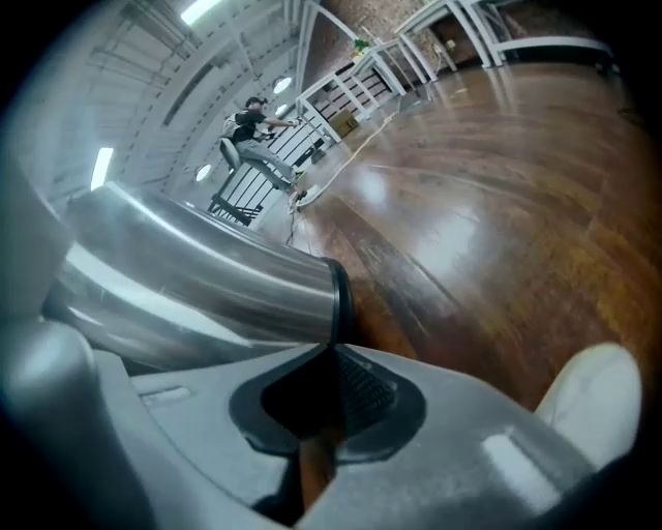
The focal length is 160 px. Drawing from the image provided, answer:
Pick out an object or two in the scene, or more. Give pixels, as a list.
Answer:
- black base ring [338, 301]

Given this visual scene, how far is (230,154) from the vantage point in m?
1.348

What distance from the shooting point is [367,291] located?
0.229 meters

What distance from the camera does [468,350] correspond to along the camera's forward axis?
107 millimetres

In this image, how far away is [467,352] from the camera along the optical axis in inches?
4.18

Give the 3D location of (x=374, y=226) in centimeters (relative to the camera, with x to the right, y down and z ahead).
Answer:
(8.3, -8.0, 30.1)

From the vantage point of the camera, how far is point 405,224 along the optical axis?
0.246 metres

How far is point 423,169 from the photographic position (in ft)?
0.955

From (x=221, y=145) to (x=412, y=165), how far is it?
203.4 centimetres

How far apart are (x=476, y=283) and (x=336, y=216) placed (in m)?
0.382

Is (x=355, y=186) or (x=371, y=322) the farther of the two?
(x=355, y=186)

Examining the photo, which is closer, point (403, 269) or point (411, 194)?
point (403, 269)

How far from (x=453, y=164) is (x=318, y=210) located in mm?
472

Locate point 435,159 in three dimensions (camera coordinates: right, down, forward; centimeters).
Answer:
(23.5, -24.4, 27.8)

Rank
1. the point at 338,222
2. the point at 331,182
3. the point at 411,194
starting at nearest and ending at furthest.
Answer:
the point at 411,194, the point at 338,222, the point at 331,182

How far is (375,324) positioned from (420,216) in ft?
0.609

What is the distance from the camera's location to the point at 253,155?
152.7cm

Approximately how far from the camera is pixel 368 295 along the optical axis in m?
0.223
